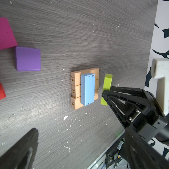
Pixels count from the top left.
Prompt: Should the TCP slide left or right to align with the lime block near (x=107, y=84)?
Response: right

Prompt: How far is the lime block near (x=107, y=84) beyond where the jaws currently end, along the gripper axis?
Response: 11.1 centimetres

